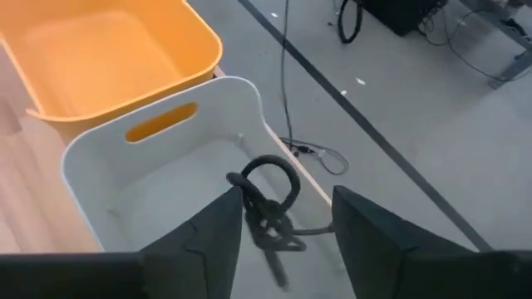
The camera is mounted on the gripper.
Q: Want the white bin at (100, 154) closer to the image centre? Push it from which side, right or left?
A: left
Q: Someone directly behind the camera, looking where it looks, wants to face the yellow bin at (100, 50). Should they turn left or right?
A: left
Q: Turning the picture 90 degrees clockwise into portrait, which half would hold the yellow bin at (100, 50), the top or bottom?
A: top
